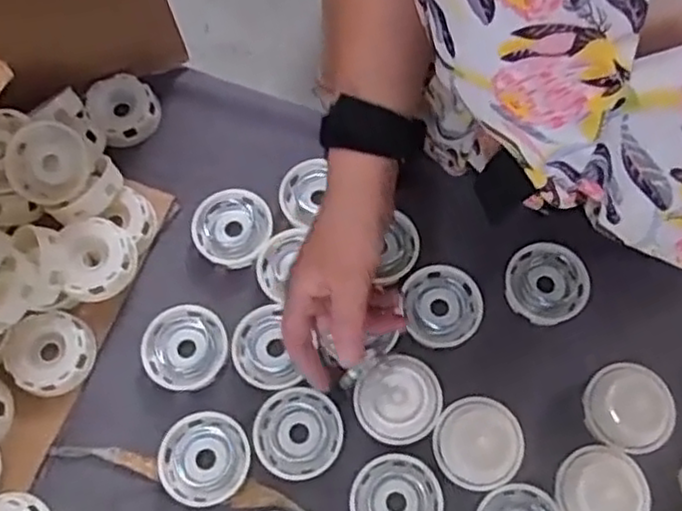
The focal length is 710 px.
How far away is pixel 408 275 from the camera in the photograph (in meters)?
0.54

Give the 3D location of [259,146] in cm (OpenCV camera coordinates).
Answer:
(-6.6, -8.9, 58.1)

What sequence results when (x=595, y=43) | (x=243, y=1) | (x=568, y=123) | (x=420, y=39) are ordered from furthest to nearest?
1. (x=243, y=1)
2. (x=420, y=39)
3. (x=568, y=123)
4. (x=595, y=43)

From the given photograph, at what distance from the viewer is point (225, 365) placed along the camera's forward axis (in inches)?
20.76

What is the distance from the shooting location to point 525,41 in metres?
0.27

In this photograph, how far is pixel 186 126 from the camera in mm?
588

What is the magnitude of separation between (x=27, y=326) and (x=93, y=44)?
212 millimetres

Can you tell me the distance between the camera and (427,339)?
530mm

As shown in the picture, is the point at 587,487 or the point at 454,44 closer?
the point at 454,44

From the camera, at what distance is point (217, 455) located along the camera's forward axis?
1.638ft

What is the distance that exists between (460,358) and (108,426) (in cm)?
25.9

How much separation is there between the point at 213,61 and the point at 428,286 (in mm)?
839

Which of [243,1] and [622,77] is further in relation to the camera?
[243,1]

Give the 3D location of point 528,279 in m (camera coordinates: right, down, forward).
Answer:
(0.145, 0.018, 0.547)

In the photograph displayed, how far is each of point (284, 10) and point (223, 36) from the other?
5.00 inches

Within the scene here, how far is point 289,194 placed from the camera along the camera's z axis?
574mm

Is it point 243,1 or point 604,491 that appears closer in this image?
point 604,491

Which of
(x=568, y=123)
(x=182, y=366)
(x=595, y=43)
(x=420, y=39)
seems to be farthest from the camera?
(x=182, y=366)

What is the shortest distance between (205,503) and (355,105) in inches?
11.28

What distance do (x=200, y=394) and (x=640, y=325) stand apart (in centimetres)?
33.7

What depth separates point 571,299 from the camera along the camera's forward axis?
1.772 ft

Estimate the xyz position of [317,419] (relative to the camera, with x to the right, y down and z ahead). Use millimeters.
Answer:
(-17, 117, 514)

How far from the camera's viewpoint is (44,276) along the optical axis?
1.640ft
